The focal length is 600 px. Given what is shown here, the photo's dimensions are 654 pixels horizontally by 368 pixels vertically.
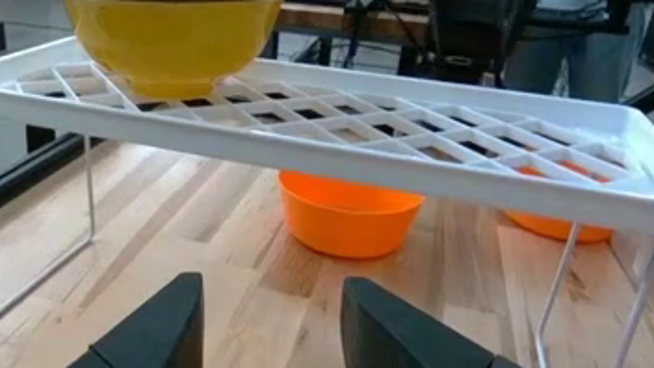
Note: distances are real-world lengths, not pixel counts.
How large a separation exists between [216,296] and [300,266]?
0.076 m

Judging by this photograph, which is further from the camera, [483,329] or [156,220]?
[156,220]

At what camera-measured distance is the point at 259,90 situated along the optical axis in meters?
0.366

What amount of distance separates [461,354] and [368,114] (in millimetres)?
259

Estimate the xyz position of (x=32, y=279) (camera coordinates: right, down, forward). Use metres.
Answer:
(-0.205, 0.067, 0.391)

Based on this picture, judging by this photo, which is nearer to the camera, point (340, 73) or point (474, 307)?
point (340, 73)

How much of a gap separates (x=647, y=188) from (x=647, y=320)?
227mm

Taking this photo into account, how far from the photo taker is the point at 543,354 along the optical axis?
15.61 inches

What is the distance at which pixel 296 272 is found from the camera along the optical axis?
0.449 m

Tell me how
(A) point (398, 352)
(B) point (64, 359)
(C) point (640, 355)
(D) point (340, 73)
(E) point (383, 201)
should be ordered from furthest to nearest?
(E) point (383, 201), (C) point (640, 355), (D) point (340, 73), (B) point (64, 359), (A) point (398, 352)

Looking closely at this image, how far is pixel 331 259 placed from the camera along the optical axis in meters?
0.472

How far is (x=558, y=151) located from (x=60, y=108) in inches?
9.34

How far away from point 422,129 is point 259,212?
0.800 feet

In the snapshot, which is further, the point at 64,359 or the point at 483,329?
the point at 483,329

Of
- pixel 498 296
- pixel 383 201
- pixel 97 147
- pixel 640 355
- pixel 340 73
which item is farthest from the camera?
pixel 97 147

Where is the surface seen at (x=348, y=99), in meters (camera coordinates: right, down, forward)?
(0.011, -0.049, 0.356)

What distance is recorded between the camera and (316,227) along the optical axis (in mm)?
461

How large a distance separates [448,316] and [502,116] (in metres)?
0.145

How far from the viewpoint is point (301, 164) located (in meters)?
0.257

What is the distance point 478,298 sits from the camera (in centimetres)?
44.7

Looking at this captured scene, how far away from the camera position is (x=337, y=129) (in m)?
0.305

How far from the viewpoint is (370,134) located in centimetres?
29.6

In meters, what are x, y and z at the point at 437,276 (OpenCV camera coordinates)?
(0.081, 0.070, 0.470)
